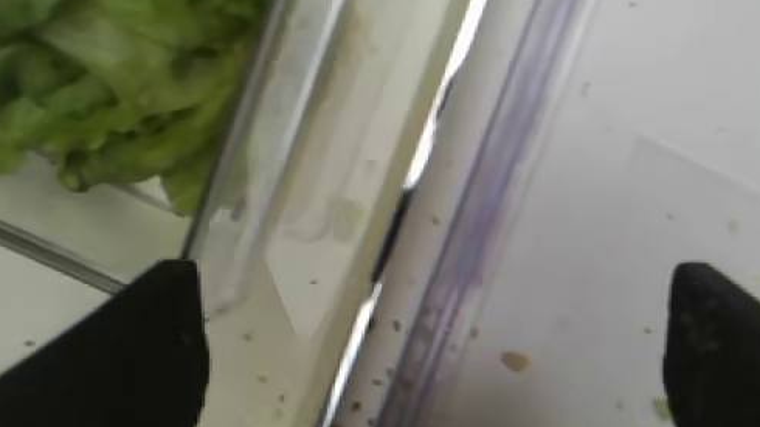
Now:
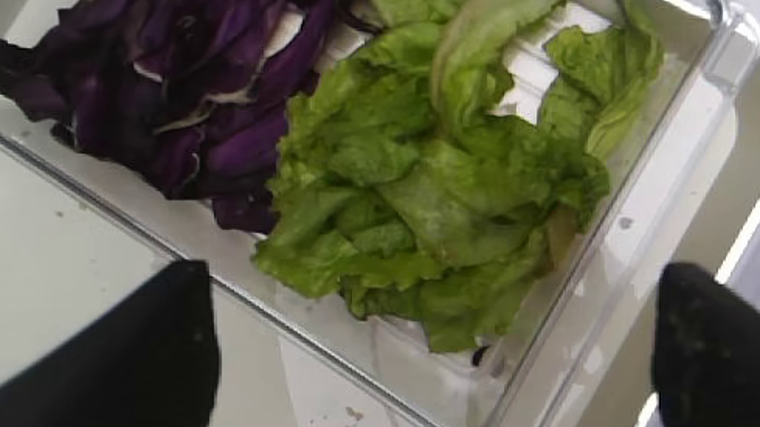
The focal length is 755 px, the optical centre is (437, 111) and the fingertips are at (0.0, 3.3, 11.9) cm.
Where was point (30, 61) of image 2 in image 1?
out of view
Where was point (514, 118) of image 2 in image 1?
out of view
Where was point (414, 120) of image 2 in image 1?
out of view
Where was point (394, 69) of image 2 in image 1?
out of view
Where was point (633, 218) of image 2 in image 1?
[308, 15]
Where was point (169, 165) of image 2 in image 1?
out of view
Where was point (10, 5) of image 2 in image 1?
out of view
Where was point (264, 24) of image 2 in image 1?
out of view
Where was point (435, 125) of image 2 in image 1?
out of view
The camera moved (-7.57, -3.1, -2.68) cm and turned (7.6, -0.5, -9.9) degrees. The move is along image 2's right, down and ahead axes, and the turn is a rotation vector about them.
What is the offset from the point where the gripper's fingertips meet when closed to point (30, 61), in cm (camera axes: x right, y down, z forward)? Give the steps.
Same point in image 1: out of view, so can't triangulate
Estimated depth ≈ 24.1 cm
Right of the camera ≈ -12.8 cm
Down from the camera ≈ -1.6 cm
Offset = (right, down, depth) - fingertips = (-12.8, -1.6, 24.1) - (0.0, 3.3, 11.9) = (-12.8, -4.9, 12.2) cm
Is that point where the fingertips would close? no
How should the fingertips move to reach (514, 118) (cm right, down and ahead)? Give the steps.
Same point in image 1: out of view, so can't triangulate
Estimated depth ≈ 23.7 cm
Right of the camera = (x - centre x) · depth / focal length = (514 - 437) · 23.7 / 755 = 2.4 cm
Down from the camera = (y - centre y) · depth / focal length = (118 - 111) · 23.7 / 755 = 0.2 cm
Offset = (right, down, depth) - fingertips = (2.4, 0.2, 23.7) - (0.0, 3.3, 11.9) = (2.4, -3.1, 11.8) cm
Is that point where the fingertips would close? no
